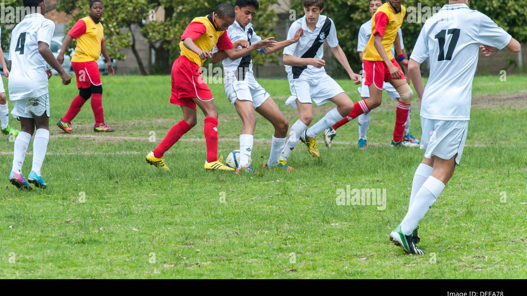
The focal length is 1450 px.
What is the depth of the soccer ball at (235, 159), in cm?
1703.1
